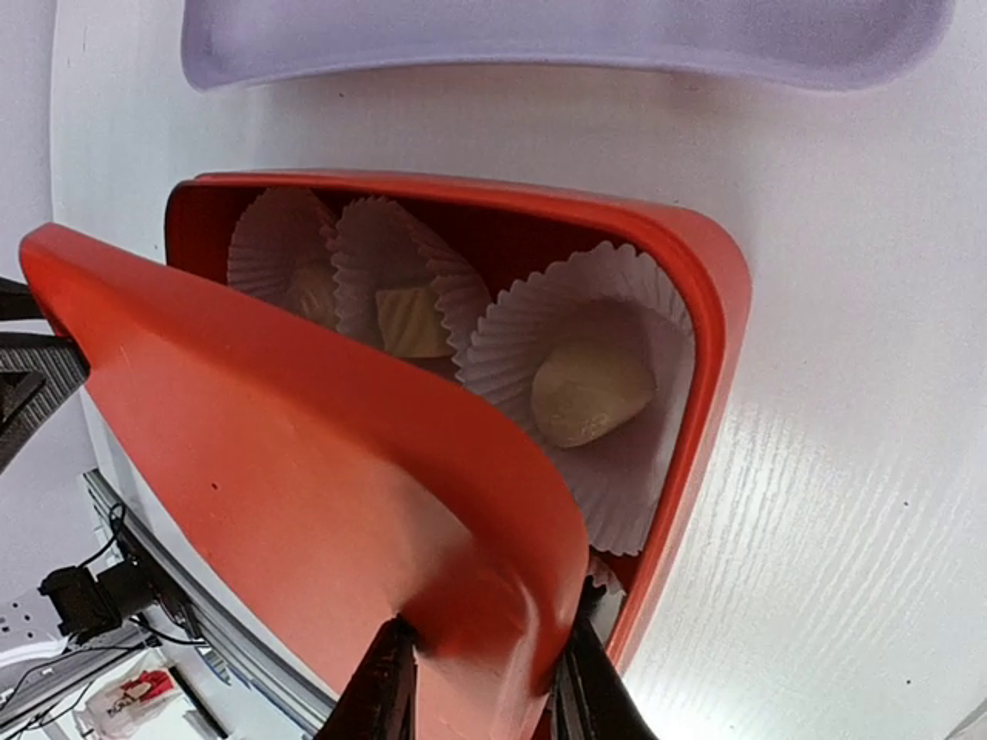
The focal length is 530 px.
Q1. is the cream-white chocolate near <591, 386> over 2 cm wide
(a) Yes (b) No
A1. a

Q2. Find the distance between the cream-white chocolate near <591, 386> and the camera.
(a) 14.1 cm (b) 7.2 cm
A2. a

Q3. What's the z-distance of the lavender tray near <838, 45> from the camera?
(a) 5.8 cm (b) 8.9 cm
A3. b

